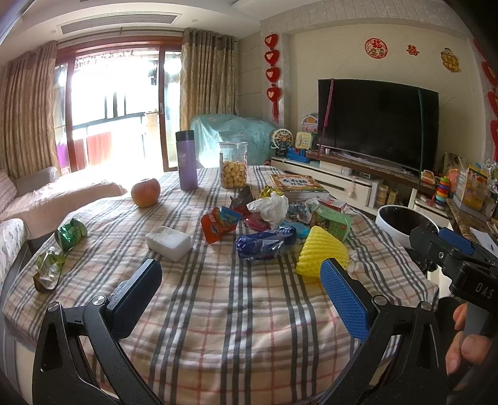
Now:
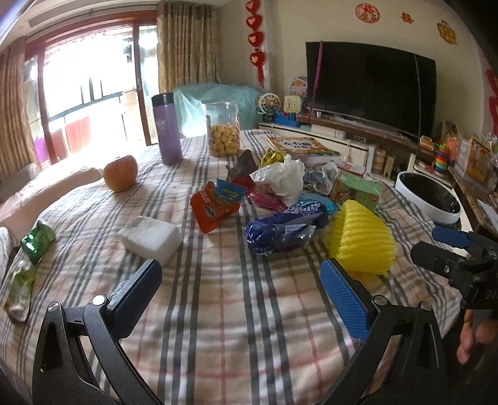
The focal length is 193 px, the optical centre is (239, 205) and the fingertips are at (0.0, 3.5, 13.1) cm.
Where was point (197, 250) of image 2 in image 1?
[202, 254]
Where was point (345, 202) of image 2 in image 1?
[312, 228]
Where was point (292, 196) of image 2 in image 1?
[275, 222]
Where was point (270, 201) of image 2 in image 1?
[260, 225]
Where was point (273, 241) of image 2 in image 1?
[254, 250]
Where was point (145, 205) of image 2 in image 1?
[166, 220]
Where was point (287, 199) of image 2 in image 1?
[271, 224]
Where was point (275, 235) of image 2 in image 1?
[256, 245]
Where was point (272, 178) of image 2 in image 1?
[261, 208]
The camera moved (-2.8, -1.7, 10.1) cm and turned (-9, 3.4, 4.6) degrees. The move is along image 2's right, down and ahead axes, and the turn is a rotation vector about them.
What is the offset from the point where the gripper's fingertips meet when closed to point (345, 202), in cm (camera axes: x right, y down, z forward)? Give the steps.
Match in image 1: (312, 228)
Lens distortion: too large to triangulate
Depth ≈ 21.0 cm
Right of the camera ≈ 13.0 cm
Down from the camera ≈ -0.3 cm
Offset = (right, down, depth) - fingertips = (13.0, -0.3, 21.0) - (0.0, 3.5, 13.1) = (13.0, -3.8, 7.9) cm
Would the fingertips close on that exact spot? no
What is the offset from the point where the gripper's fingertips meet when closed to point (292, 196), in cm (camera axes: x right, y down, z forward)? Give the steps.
Match in image 1: (275, 222)
Lens distortion: small
Corrected for the turn = (275, 222) rotated by (9, -3.4, -4.6) degrees = (263, 189)
Disparity in x = 263 - 292 = -29 px
Pixels from centre = 263 - 239 = 24 px
Depth = (focal length * move right - pixels from centre * move ahead) / disparity = (193 * (-2.8) - 24 * 10.1) / (-29) = (-540.4 - 242.4) / (-29) = -782.8 / (-29) = 27.0 cm
Right of the camera ≈ 7.7 cm
Down from the camera ≈ -1.2 cm
Offset = (right, down, depth) - fingertips = (7.7, -1.2, 27.0) - (0.0, 3.5, 13.1) = (7.7, -4.7, 13.9) cm
Would the fingertips close on that exact spot? no
